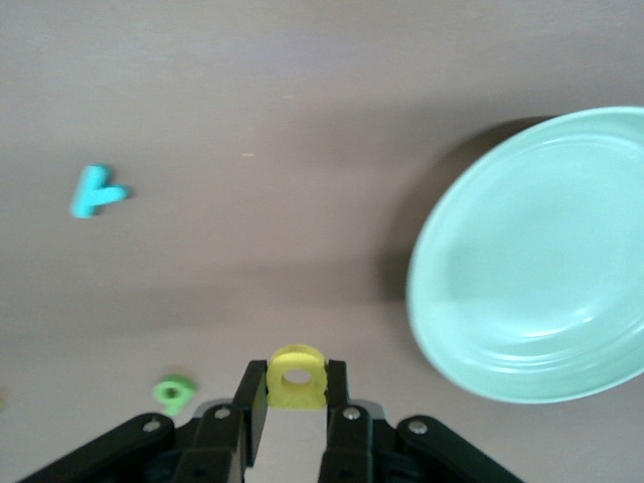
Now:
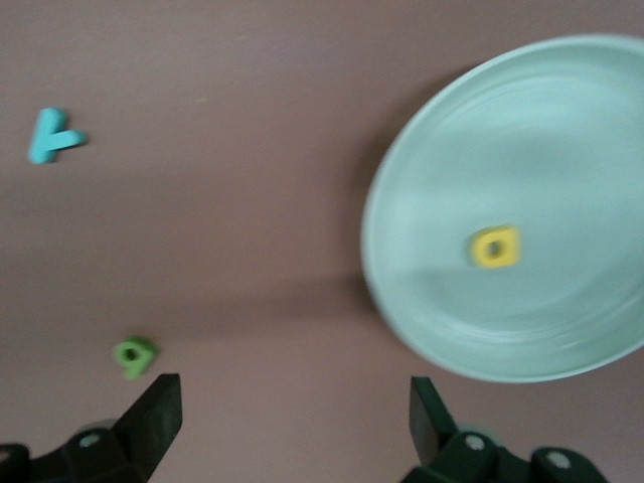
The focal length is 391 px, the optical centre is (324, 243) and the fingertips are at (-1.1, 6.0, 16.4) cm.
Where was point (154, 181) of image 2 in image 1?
[197, 232]
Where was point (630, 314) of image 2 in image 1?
out of view
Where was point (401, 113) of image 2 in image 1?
[443, 166]
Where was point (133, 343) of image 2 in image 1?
[173, 382]
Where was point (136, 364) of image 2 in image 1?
[177, 401]
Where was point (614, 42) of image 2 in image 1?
out of view
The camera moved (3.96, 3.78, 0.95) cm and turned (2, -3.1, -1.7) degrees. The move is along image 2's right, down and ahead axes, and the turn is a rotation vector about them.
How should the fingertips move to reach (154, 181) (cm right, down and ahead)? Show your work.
Same point in image 1: (197, 232)
Lens distortion: small
Corrected for the turn = (197, 232) rotated by (-2, 3.1, 1.7) degrees = (220, 242)
Disparity in x = 220 - 154 = 66 px
Pixels from centre = 220 - 324 = -104 px
Depth = (focal length * move right - pixels from centre * move ahead) / disparity = (391 * 3.96 - (-104) * 0.95) / 66 = (1548.36 - (-98.8)) / 66 = 1647.16 / 66 = 25.0 cm
Right of the camera = (x - centre x) * depth / focal length = (154 - 324) * 25.0 / 391 = -10.9 cm
Down from the camera = (y - centre y) * depth / focal length = (181 - 243) * 25.0 / 391 = -4.0 cm
From the fingertips = (right, down, depth) - fingertips = (-10.9, -4.0, 25.0) - (-1.1, 6.0, 16.4) = (-9.8, -10.0, 8.6) cm
Between the fingers? no
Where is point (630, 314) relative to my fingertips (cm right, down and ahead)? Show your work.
Same point in image 1: out of view, so can't triangulate
Depth ~ 24.0 cm
Right of the camera ~ 19.0 cm
Down from the camera ~ 4.4 cm
From the fingertips = (right, down, depth) - fingertips = (19.0, 4.4, 24.0) - (-1.1, 6.0, 16.4) = (20.1, -1.6, 7.6) cm
Between the fingers? no
